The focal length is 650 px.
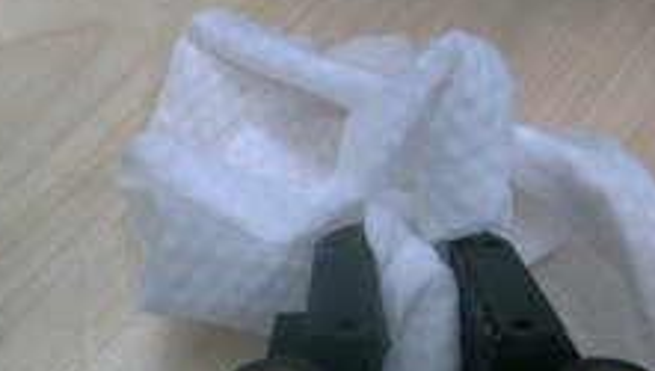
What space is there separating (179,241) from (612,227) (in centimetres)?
6.1

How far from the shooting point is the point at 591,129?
14.1cm

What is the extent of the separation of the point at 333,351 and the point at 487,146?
0.137 feet

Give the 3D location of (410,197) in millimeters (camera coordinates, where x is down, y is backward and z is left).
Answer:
(2, -96, -12)

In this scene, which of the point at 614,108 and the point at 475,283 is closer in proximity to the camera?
the point at 475,283

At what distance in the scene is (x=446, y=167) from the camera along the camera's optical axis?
95 mm

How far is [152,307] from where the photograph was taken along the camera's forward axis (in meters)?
0.098

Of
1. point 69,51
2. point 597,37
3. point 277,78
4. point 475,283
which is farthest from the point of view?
point 597,37

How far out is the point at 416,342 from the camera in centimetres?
8.2

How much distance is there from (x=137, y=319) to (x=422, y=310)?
0.050m

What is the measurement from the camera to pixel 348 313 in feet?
0.242

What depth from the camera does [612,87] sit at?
0.488 ft

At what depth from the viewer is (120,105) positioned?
0.127 meters

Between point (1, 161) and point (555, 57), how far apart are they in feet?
0.390

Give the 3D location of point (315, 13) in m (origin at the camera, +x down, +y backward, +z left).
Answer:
(-0.038, -0.145, 0.002)

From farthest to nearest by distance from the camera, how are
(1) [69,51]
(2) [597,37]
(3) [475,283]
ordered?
(2) [597,37] → (1) [69,51] → (3) [475,283]

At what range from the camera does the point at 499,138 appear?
0.095 meters

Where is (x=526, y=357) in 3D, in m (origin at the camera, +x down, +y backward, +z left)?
(0.019, -0.068, -0.022)

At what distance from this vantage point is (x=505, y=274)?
0.263 feet

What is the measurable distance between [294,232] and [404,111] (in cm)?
2.5

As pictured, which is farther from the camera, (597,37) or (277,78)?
(597,37)
